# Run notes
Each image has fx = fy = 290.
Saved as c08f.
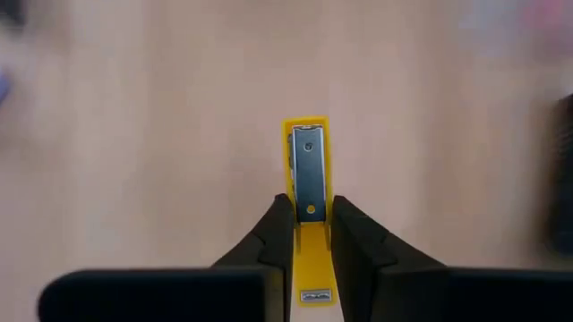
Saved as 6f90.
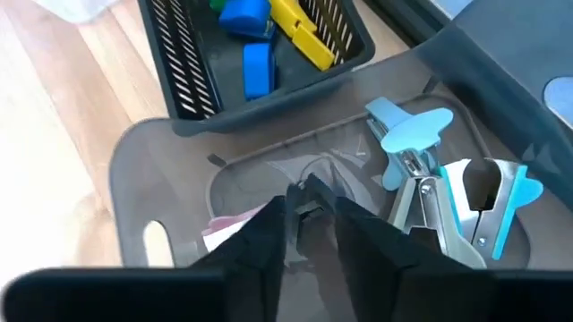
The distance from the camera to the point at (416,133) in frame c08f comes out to 22 centimetres.
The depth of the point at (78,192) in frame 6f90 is 21 centimetres.
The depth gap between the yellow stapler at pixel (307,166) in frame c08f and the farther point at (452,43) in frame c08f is 13 centimetres.
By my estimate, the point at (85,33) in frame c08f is 18 centimetres from the camera.
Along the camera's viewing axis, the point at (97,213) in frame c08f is 18 centimetres out.
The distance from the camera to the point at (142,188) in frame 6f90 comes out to 13 centimetres.
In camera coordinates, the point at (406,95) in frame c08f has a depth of 22 centimetres.
